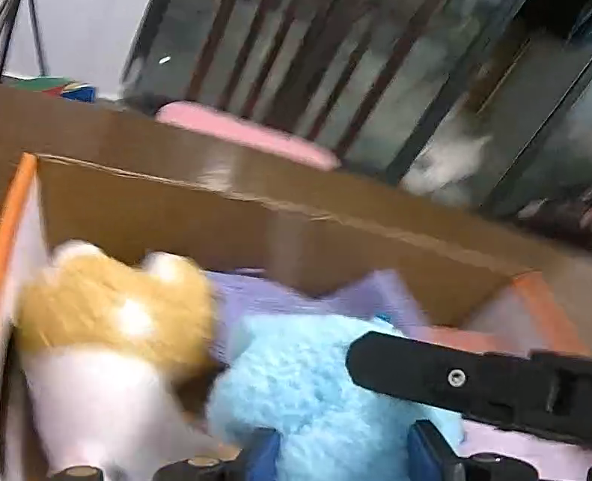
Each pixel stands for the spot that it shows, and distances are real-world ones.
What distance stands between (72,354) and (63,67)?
172.1 centimetres

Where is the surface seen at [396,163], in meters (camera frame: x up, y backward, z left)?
(0.322, -2.285, -0.410)

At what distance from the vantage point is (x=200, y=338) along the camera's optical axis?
24.2cm

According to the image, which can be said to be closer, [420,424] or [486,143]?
[420,424]

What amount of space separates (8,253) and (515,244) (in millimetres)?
533

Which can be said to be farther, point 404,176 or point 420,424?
point 404,176

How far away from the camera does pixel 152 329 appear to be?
221 mm

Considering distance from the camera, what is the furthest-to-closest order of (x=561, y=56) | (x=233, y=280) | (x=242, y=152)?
(x=561, y=56)
(x=242, y=152)
(x=233, y=280)

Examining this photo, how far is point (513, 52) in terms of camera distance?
7.428ft

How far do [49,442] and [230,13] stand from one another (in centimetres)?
95.1

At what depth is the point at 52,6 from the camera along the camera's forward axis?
1.505m

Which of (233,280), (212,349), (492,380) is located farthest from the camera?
(233,280)

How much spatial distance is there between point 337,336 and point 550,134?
8.170 feet

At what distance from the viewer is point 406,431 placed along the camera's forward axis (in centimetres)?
14.8

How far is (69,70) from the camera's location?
1.667m

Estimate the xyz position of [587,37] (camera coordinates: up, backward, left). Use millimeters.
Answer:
(905, -2059, -1215)

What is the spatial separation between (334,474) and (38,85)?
1506mm

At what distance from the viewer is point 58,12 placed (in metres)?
1.527

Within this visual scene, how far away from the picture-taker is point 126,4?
62.08 inches

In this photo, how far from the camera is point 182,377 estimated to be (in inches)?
9.27

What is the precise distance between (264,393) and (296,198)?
308 mm

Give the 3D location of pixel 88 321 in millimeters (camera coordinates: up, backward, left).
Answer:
(-29, -203, 80)

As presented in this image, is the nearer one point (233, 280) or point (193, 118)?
point (233, 280)
